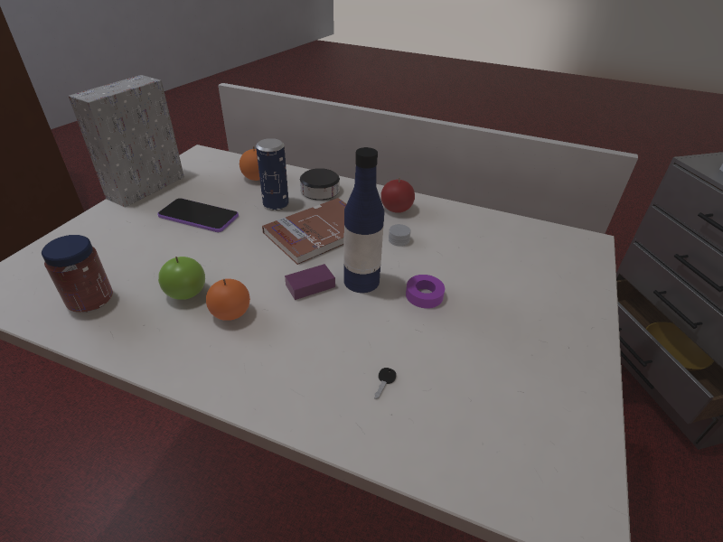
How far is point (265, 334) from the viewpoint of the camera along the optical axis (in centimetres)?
67.0

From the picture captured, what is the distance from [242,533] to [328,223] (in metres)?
0.83

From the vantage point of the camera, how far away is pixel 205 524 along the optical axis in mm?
1163

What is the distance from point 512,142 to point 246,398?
30.45 inches

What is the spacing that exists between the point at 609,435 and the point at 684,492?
3.295 ft

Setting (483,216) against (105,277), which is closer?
(105,277)

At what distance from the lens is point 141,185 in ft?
3.09

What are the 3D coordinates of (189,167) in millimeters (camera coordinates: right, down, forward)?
(-401, -241, 1068)

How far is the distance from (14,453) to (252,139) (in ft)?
3.64

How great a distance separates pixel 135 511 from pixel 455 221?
1.09m

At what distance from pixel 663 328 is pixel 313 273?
4.304 ft

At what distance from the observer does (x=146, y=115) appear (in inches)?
35.28

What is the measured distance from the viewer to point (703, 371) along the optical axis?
4.604ft

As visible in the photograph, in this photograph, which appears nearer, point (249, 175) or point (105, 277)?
point (105, 277)

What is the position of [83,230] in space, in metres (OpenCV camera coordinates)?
(-0.520, -0.075, 0.859)

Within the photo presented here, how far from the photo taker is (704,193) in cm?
122.5

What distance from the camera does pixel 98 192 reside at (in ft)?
7.90

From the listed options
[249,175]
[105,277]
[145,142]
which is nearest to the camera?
[105,277]

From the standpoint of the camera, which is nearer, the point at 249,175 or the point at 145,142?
the point at 145,142

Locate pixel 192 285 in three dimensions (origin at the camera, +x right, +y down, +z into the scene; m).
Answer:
(-0.255, 0.023, 0.694)

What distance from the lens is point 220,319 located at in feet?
2.21

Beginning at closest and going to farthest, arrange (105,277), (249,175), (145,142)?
(105,277), (145,142), (249,175)

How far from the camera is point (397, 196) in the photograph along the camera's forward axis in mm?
897
